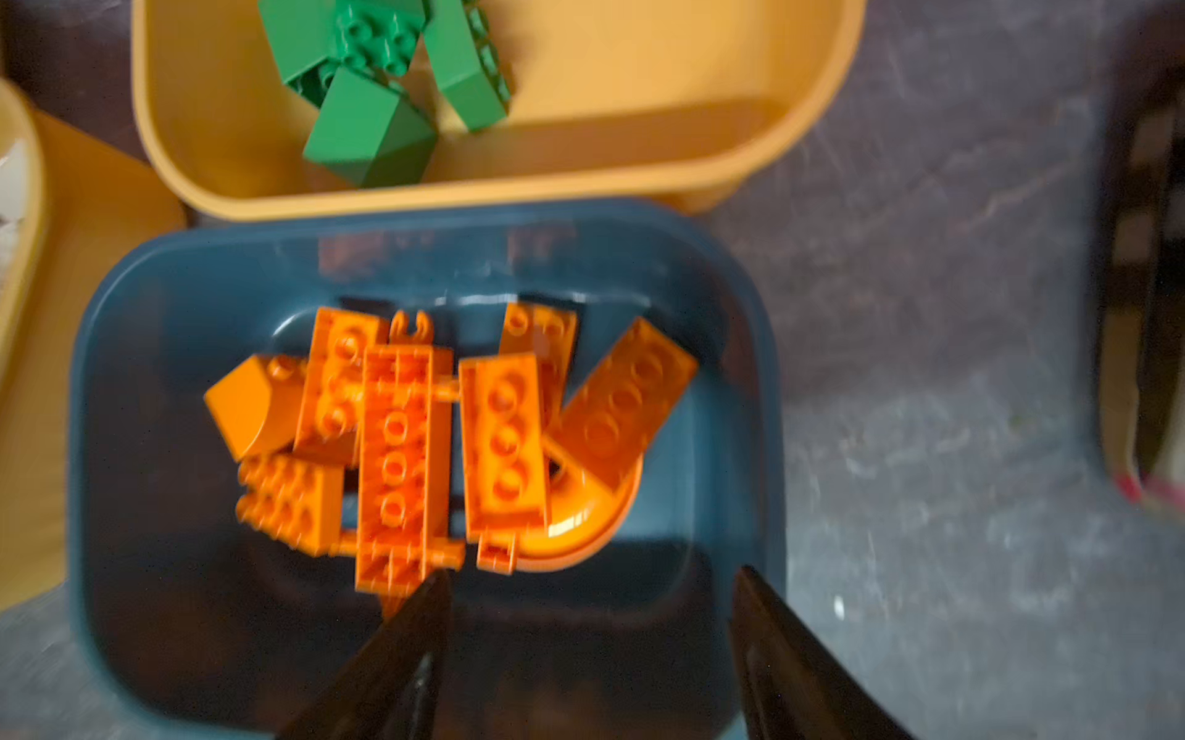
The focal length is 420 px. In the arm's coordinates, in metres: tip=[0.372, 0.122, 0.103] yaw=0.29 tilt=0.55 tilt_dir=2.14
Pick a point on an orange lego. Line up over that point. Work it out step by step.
Orange lego: at (598, 438)
Where the gripper would land: (618, 506)
Error right in the picture ~ -0.005 m
Error up in the picture ~ 0.029 m
Picture right, in the arm's axes = (cos(yaw), sin(yaw)) = (cos(0.29), sin(0.29)) = (0.958, 0.286)
Picture up, in the arm's axes = (-sin(yaw), cos(yaw)) = (-0.286, 0.958)
Move = error right * picture right + error up * picture up = -0.005 * (0.958, 0.286) + 0.029 * (-0.286, 0.958) = (-0.013, 0.026) m
New position = tip + move = (0.372, 0.122) + (-0.013, 0.026) = (0.359, 0.148) m
Length of the move = sqrt((-0.013)**2 + 0.026**2) = 0.029 m
Already lined up (within 0.02 m)? 0.029 >= 0.02, so no
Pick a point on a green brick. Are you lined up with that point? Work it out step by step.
Green brick: at (372, 137)
Where the gripper would land: (618, 506)
Error right in the picture ~ -0.099 m
Error up in the picture ~ 0.141 m
Picture right, in the arm's axes = (cos(yaw), sin(yaw)) = (cos(0.29), sin(0.29)) = (0.958, 0.286)
Picture up, in the arm's axes = (-sin(yaw), cos(yaw)) = (-0.286, 0.958)
Move = error right * picture right + error up * picture up = -0.099 * (0.958, 0.286) + 0.141 * (-0.286, 0.958) = (-0.135, 0.107) m
New position = tip + move = (0.372, 0.122) + (-0.135, 0.107) = (0.237, 0.229) m
Length of the move = sqrt((-0.135)**2 + 0.107**2) = 0.172 m
Lined up (within 0.02 m)? 0.172 >= 0.02, so no
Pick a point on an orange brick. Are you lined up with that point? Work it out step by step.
Orange brick: at (290, 504)
Where the gripper would land: (618, 506)
Error right in the picture ~ -0.142 m
Error up in the picture ~ -0.003 m
Picture right, in the arm's axes = (cos(yaw), sin(yaw)) = (cos(0.29), sin(0.29)) = (0.958, 0.286)
Picture up, in the arm's axes = (-sin(yaw), cos(yaw)) = (-0.286, 0.958)
Move = error right * picture right + error up * picture up = -0.142 * (0.958, 0.286) + (-0.003) * (-0.286, 0.958) = (-0.135, -0.043) m
New position = tip + move = (0.372, 0.122) + (-0.135, -0.043) = (0.237, 0.079) m
Length of the move = sqrt((-0.135)**2 + (-0.043)**2) = 0.142 m
Lined up (within 0.02 m)? 0.142 >= 0.02, so no
